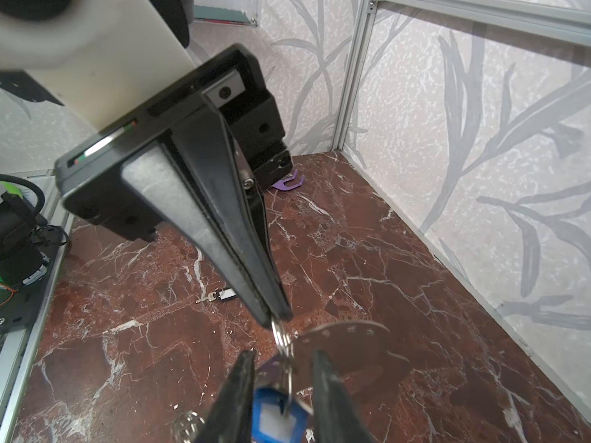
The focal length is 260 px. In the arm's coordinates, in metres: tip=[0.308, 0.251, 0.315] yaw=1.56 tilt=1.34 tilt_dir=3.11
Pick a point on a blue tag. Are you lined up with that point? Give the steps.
Blue tag: at (276, 417)
Spot straight below the gripper: (275, 369)
Gap right in the image ≈ 0.000 m
Gap up in the image ≈ -0.013 m
Image right, in the arm's axes = (cos(yaw), sin(yaw)) = (cos(1.56), sin(1.56)) = (0.011, 1.000)
Image up, in the arm's axes = (-sin(yaw), cos(yaw)) = (-1.000, 0.011)
Move = gap right × image right + gap up × image up = 0.000 × (0.011, 1.000) + (-0.013) × (-1.000, 0.011) = (0.013, 0.000) m
Target = tip + move = (0.308, 0.251) + (0.013, 0.000) = (0.321, 0.251) m
Distance to move = √(0.013² + 0.000²) = 0.013 m
Lined up (within 0.02 m)? 0.013 < 0.02, so yes
